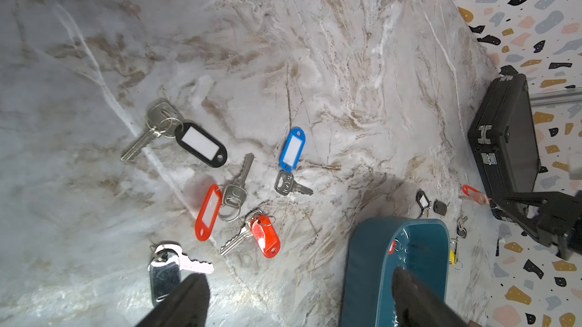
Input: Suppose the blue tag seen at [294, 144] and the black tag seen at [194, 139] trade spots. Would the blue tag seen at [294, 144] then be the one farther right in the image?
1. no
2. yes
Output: 1.
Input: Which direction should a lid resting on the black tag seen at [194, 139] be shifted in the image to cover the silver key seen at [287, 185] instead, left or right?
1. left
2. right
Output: 2.
